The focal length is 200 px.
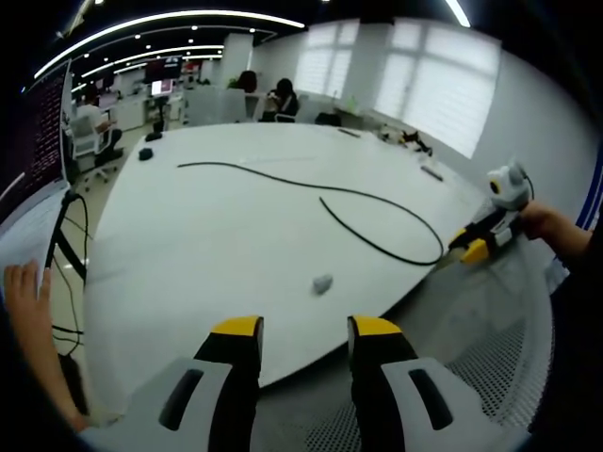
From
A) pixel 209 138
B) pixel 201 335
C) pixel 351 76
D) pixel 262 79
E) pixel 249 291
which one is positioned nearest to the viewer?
pixel 201 335

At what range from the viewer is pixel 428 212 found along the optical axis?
604mm

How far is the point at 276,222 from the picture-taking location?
0.409 meters

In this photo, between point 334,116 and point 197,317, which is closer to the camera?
point 197,317

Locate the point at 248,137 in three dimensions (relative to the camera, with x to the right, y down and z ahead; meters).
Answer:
(-0.252, -0.400, 0.809)

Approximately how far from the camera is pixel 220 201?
0.426 metres

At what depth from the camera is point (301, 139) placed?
91.5cm

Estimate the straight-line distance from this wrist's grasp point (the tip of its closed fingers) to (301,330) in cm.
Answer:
15.5

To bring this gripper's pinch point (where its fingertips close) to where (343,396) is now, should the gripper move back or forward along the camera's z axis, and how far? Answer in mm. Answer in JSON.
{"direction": "forward", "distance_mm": 57}

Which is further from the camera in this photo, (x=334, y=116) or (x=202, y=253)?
(x=334, y=116)

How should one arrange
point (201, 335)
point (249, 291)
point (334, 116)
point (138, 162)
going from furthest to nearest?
1. point (334, 116)
2. point (138, 162)
3. point (249, 291)
4. point (201, 335)

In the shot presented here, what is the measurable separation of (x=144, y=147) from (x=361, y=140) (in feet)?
4.082

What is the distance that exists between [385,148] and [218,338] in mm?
1407

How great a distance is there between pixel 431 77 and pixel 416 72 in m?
0.211

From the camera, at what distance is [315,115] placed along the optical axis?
1548 mm

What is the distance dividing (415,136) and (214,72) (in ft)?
20.049

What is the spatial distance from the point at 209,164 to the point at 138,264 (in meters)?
0.402

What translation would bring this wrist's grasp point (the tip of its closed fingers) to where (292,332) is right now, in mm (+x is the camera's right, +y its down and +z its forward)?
(-19, 84, 126)

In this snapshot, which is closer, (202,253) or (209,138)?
(202,253)

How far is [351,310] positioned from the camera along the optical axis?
285 mm

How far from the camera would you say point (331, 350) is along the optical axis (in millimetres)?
230

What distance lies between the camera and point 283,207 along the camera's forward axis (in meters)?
0.453

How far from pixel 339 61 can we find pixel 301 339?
3.570 m

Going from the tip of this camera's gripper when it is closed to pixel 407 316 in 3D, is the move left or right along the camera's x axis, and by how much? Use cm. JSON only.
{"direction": "right", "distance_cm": 17.1}

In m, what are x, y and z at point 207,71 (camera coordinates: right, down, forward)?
(-3.005, -4.858, 4.233)

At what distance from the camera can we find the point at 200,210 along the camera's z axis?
1.277 feet

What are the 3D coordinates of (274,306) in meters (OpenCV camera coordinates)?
(-0.043, 0.114, 0.268)
